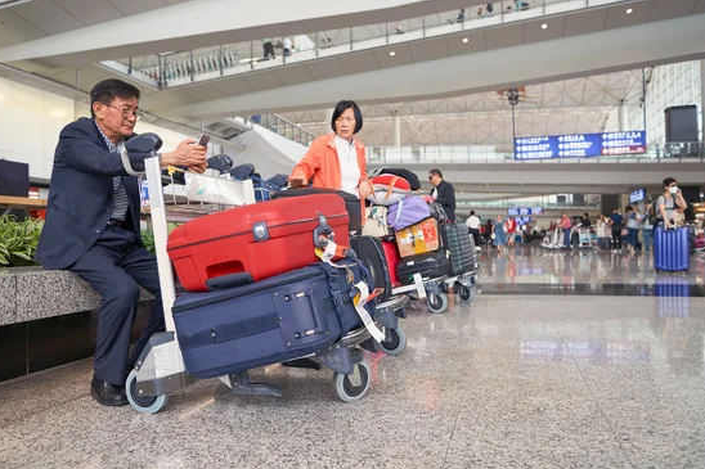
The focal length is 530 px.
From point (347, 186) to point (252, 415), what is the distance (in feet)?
6.14

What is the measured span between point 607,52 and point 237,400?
46.7 feet

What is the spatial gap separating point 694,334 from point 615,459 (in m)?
2.63

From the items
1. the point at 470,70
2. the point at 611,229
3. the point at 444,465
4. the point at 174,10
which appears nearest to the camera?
the point at 444,465

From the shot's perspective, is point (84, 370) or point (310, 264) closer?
point (310, 264)

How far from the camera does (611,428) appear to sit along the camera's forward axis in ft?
6.37

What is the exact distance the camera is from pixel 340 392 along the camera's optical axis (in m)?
2.32

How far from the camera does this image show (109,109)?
100 inches

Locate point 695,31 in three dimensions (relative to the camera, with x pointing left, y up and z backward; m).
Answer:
(-8.29, 4.91, -12.77)

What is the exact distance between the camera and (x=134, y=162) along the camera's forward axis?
2284 millimetres

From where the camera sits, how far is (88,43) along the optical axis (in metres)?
11.1

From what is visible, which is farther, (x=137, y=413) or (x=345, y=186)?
(x=345, y=186)

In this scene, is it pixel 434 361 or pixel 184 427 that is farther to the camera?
pixel 434 361

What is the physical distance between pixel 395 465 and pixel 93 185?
1.88m

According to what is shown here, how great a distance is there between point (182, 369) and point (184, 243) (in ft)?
1.80

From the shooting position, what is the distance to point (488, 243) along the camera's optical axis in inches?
1558

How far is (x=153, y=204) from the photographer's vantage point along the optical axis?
7.45ft

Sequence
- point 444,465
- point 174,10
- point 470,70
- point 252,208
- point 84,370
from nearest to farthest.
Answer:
point 444,465, point 252,208, point 84,370, point 174,10, point 470,70

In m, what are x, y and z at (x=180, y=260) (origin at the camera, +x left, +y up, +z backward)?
(0.74, -0.11, -2.25)

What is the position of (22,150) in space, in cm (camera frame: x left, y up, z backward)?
(791, 200, -1253)

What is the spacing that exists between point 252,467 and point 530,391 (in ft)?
4.56

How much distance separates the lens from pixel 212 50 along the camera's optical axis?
15243 mm

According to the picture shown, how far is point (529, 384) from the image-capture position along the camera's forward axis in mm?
2564
